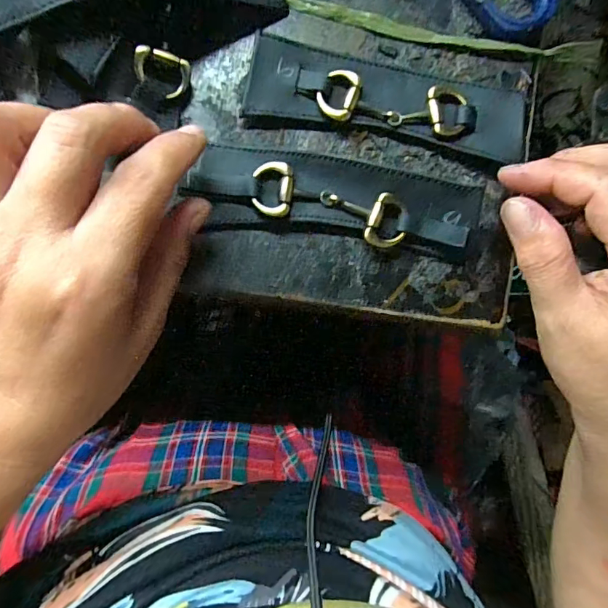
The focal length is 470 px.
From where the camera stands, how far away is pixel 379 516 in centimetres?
27.6

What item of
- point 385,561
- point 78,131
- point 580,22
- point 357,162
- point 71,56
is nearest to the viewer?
point 78,131

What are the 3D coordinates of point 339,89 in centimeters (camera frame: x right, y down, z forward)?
(1.7, -10.2, 22.1)

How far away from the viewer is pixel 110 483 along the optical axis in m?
0.301

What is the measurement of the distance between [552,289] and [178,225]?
0.505ft

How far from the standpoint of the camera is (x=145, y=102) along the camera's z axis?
0.205 metres

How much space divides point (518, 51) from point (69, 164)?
0.740ft

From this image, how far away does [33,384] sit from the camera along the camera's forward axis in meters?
0.163

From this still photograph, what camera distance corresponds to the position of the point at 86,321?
0.152 metres

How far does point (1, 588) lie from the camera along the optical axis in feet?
0.878

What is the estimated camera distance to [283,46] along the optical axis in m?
0.221

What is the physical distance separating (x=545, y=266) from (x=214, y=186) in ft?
0.481

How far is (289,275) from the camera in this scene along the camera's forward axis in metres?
0.223

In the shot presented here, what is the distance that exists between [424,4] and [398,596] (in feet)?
1.018

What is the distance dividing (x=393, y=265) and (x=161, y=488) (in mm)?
198

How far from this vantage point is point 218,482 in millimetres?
287

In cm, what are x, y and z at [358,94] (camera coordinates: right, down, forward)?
(2.6, -10.0, 22.3)

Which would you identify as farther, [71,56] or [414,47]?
[414,47]

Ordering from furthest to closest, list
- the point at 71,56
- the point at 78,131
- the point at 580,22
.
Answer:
the point at 580,22 > the point at 71,56 > the point at 78,131

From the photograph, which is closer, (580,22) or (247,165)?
(247,165)

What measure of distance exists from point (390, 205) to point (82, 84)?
14.2 cm

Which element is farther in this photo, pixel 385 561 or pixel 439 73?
pixel 385 561

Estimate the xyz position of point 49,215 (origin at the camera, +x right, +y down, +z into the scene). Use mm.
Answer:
(-81, -28, 147)
